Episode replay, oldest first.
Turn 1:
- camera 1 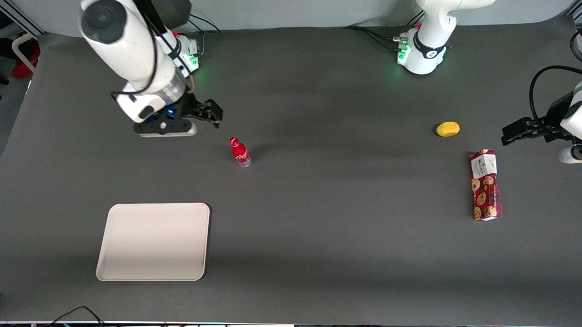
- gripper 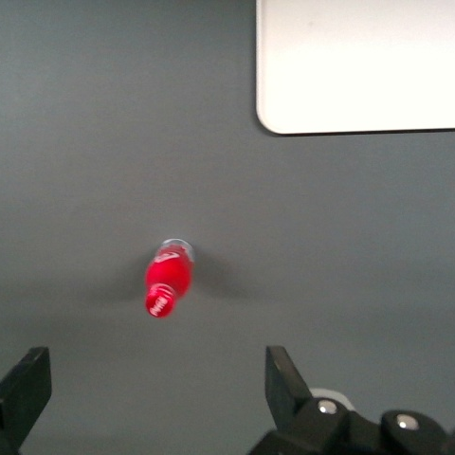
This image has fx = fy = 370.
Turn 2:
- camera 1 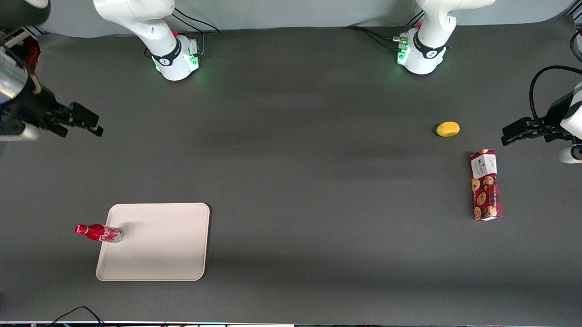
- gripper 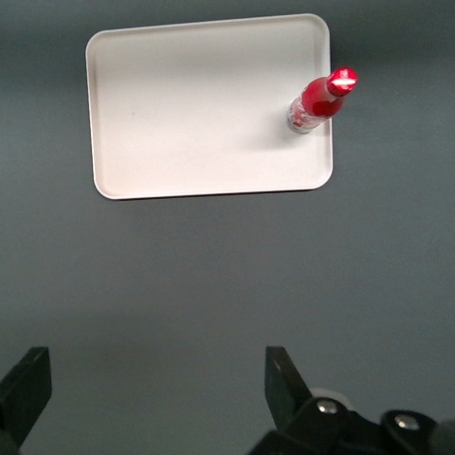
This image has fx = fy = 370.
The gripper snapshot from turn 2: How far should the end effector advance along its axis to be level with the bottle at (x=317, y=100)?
300 millimetres
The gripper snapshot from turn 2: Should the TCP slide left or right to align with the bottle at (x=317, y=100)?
right
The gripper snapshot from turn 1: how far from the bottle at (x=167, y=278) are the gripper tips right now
222 millimetres
